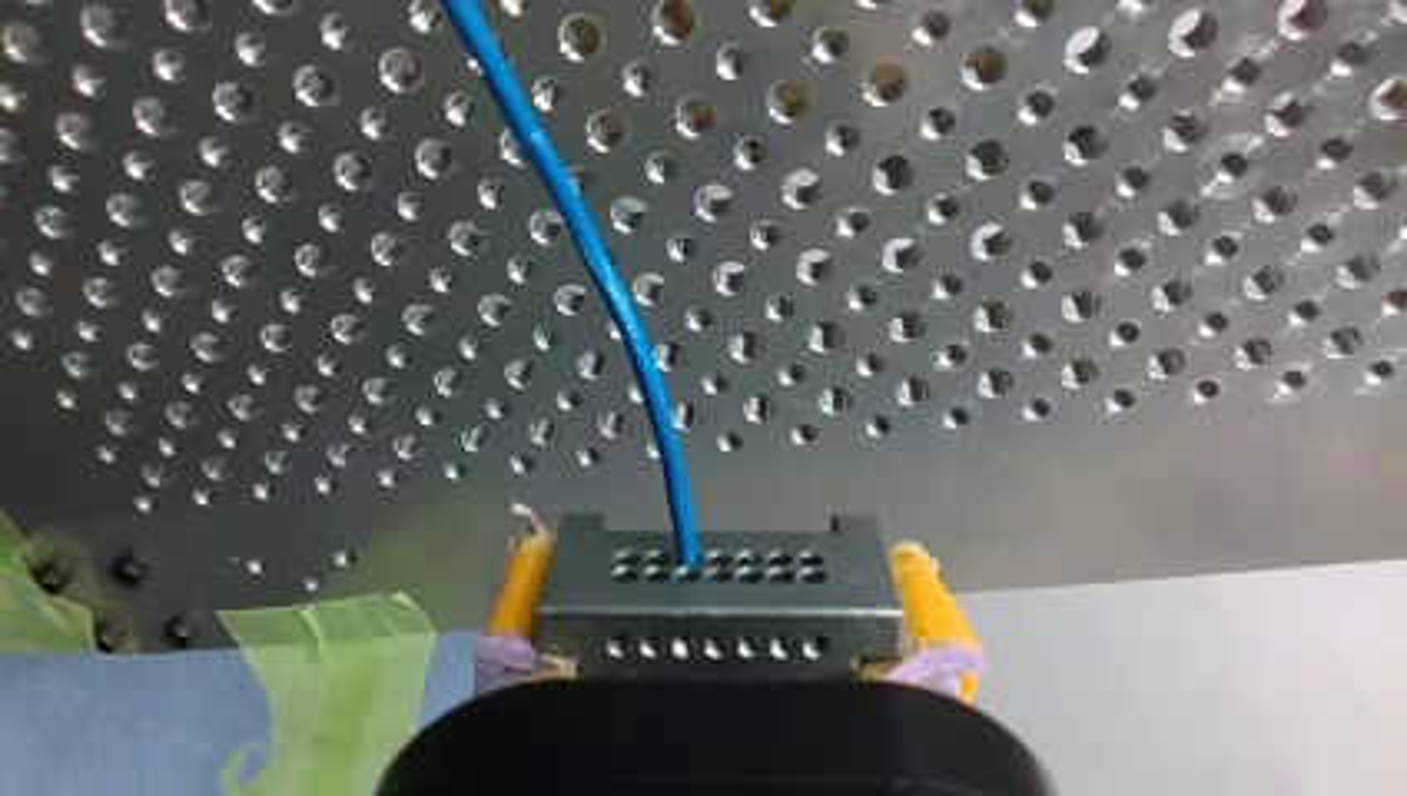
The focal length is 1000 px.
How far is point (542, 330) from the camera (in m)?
0.255
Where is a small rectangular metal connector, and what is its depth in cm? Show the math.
Position in the image: (784, 611)
Endpoints: (545, 595), (897, 600)
Span in the image = sqrt((897 - 545)^2 + (600 - 595)^2) = 352 px
Actual span ≈ 4.3 cm
Depth = focal length * actual span / span in the image = 1000 * 4.3 / 352 = 12.2 cm
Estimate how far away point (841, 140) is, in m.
0.217
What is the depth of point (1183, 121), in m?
0.212
